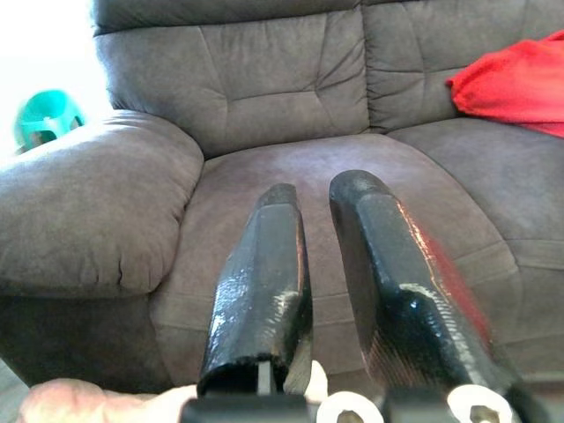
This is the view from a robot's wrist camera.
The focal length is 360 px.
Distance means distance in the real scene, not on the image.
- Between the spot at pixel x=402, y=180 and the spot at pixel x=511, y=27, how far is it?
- 64.2 centimeters
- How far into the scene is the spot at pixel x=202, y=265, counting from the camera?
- 48.5 centimeters
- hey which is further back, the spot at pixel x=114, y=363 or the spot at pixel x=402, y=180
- the spot at pixel x=402, y=180
